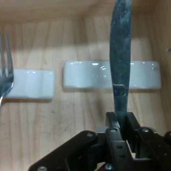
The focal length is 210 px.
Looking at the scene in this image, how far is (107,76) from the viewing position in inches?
10.31

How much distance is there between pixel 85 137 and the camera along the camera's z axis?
0.430 ft

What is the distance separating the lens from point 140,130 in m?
0.14

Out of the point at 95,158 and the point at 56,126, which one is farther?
the point at 56,126

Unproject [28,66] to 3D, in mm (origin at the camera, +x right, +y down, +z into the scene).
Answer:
(-70, -24, 267)

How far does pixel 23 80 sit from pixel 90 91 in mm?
81

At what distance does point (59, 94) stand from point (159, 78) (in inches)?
4.79

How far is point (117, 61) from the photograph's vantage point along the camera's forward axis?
0.550 feet

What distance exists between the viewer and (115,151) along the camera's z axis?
109 millimetres

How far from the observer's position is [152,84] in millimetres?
261

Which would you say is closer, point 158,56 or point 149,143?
point 149,143

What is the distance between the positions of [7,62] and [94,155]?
0.571 feet

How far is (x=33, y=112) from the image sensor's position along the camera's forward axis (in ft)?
0.83

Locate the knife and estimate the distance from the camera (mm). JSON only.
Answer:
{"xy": [119, 53], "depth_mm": 166}

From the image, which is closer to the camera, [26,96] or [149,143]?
[149,143]

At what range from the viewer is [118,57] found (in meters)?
0.17

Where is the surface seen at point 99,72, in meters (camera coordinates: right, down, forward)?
(0.018, -0.015, 0.262)

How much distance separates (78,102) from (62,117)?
0.084 feet
